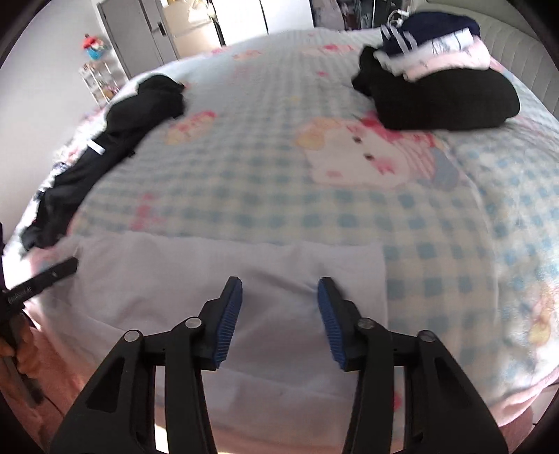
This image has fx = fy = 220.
which one is more distant the spot at pixel (127,136) or the bed at (314,195)
The spot at pixel (127,136).

Which of these two is further from the camera: the spot at pixel (389,155), the spot at pixel (191,56)?
The spot at pixel (191,56).

How far into the scene is the spot at pixel (188,295), counting from the camera?
13.2 cm.

